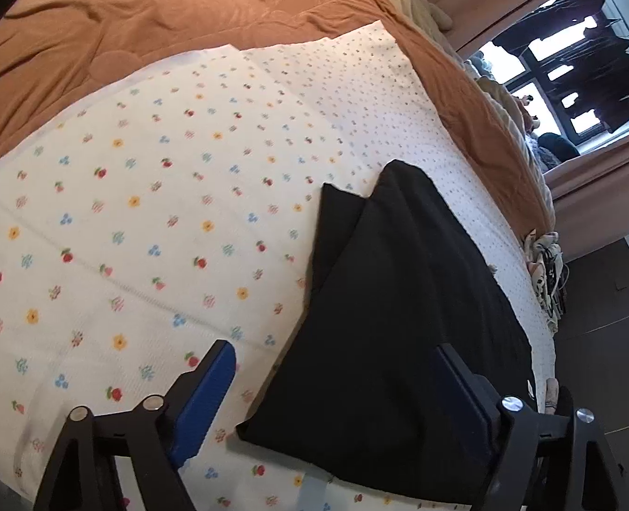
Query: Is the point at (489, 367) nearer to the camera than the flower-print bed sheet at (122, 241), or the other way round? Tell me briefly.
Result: The flower-print bed sheet at (122, 241), by the look of it.
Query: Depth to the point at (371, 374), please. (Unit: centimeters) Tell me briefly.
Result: Around 17.8 cm.
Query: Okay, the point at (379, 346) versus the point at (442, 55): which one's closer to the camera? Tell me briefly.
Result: The point at (379, 346), by the look of it.
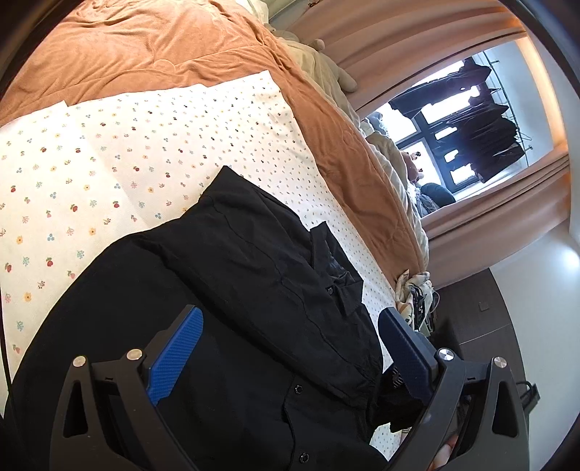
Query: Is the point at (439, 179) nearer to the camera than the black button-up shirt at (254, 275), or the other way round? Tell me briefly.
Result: The black button-up shirt at (254, 275), by the look of it.
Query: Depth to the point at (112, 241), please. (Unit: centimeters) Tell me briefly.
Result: Around 14.7 cm.
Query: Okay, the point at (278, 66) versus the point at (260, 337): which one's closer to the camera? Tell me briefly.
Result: The point at (260, 337), by the look of it.
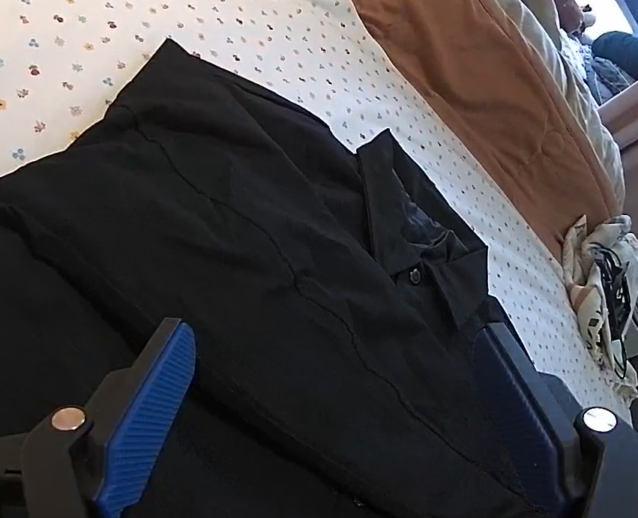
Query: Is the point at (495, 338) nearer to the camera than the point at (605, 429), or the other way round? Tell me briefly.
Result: The point at (605, 429), by the look of it.
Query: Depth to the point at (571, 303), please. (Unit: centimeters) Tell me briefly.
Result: Around 67.9 cm.
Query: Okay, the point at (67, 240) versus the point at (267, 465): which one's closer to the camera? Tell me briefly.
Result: The point at (67, 240), by the look of it.
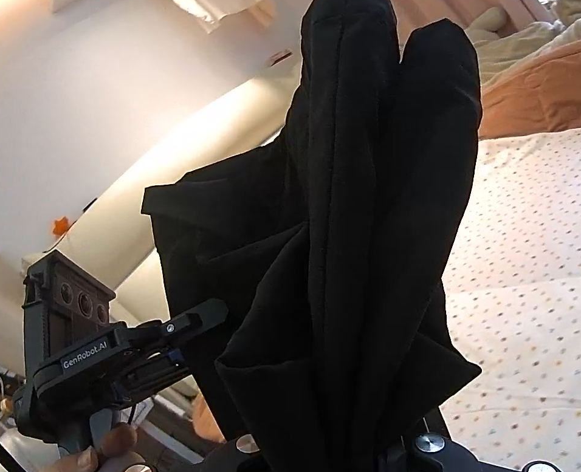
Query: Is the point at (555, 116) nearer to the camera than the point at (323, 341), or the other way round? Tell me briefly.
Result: The point at (323, 341), by the look of it.
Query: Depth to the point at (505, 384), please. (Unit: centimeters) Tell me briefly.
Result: Around 33.4 cm.
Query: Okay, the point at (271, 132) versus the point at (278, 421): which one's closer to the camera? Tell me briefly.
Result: The point at (278, 421), by the look of it.
